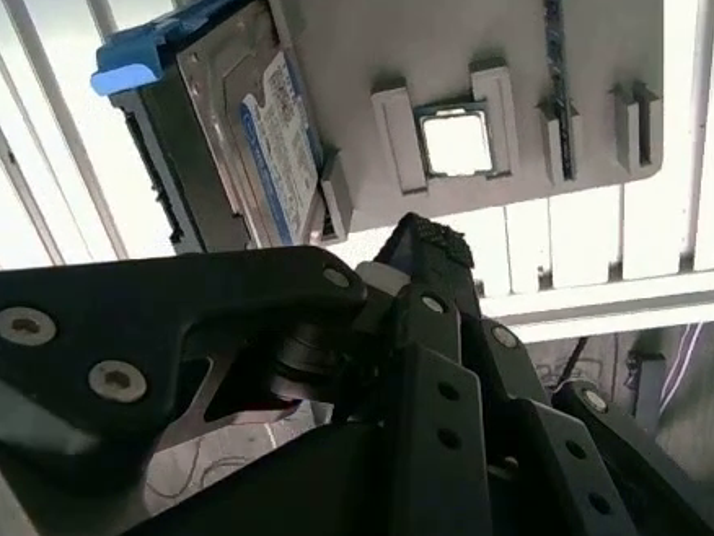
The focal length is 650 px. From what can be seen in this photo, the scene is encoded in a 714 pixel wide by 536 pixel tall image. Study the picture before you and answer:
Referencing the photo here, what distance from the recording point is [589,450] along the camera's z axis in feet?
0.309

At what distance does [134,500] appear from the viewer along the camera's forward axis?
0.074 m

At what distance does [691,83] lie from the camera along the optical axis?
31.2 centimetres

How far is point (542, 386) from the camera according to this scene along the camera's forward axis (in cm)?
11.7

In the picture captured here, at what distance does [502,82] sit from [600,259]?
126 mm

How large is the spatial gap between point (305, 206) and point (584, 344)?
1180 millimetres

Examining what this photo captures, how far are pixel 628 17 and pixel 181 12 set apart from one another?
19.9 cm

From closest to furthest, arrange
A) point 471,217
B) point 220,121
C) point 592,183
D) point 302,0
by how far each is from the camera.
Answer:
point 220,121 → point 302,0 → point 592,183 → point 471,217

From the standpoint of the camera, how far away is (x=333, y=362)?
11.2 cm

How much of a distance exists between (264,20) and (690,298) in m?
0.283

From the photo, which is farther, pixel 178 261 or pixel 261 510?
pixel 178 261

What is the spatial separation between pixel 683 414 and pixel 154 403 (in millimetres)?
1647

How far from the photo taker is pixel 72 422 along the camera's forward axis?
6.7cm

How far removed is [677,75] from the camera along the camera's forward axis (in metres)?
0.310

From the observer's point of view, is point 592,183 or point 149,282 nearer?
point 149,282

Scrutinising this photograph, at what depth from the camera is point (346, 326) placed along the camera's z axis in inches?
4.38

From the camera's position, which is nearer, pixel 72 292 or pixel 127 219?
pixel 72 292

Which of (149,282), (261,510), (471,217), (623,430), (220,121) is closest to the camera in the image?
(261,510)

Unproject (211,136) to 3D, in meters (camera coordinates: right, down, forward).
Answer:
(-0.040, -0.036, 0.181)

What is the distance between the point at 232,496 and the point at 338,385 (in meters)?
0.044

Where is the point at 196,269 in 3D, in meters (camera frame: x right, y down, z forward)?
(-0.024, 0.000, 0.097)

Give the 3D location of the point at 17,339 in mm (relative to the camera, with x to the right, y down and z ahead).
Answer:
(-38, 8, 73)

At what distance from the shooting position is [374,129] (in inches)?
12.75
